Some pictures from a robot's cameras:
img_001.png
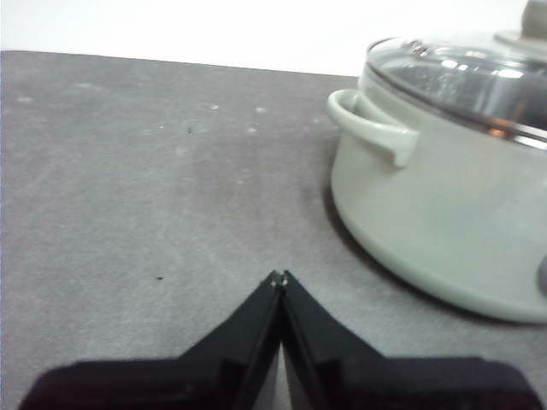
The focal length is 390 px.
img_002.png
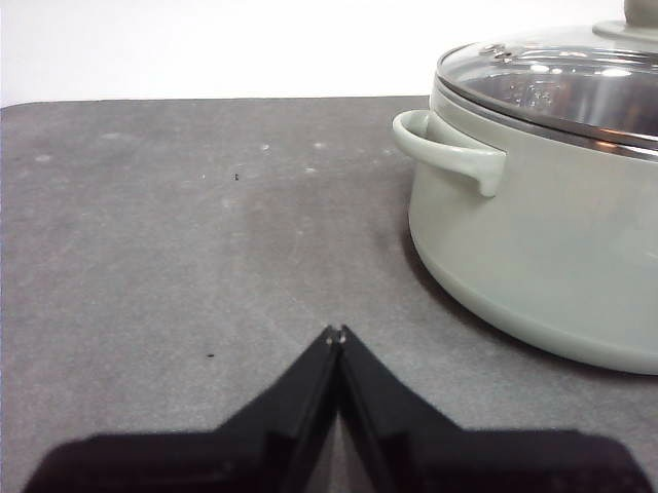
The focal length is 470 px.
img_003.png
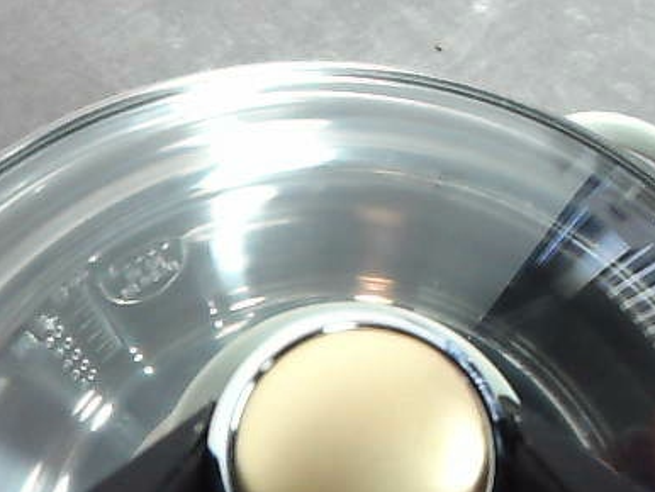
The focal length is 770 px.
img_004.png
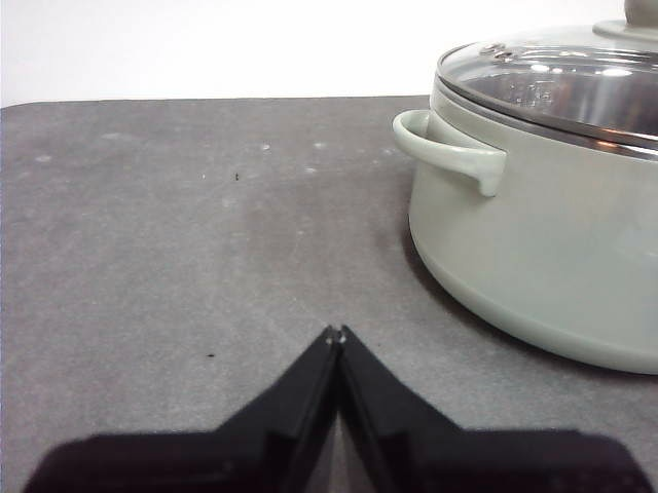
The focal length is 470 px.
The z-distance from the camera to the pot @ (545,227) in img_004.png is 0.23 m.
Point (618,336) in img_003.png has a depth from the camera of 0.20 m.
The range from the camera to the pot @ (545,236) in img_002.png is 0.23 m.
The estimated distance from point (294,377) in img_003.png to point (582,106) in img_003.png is 0.33 m.
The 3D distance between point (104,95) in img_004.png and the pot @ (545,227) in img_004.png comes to 0.68 m.
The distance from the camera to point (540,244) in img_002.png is 0.23 m.
